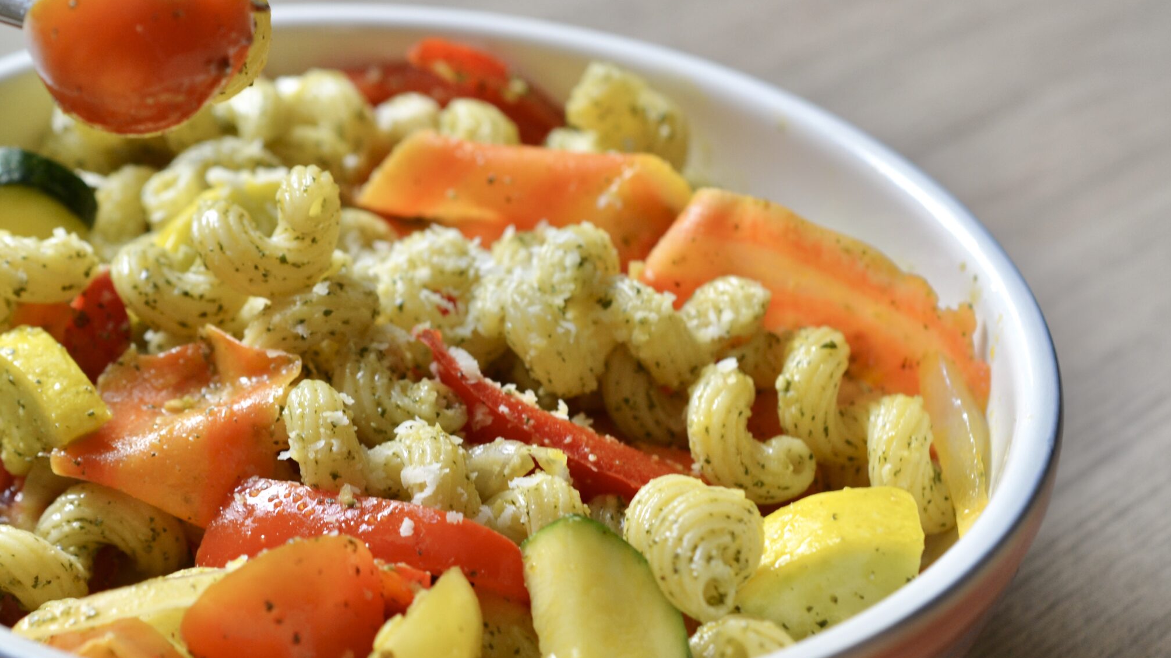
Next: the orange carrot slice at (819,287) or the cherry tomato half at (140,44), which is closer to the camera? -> Pretty sure it's the cherry tomato half.
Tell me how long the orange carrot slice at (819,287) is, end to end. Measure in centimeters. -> 4.6 centimeters, roughly.
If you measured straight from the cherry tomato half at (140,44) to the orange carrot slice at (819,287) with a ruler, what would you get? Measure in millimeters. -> Close to 103 millimeters.
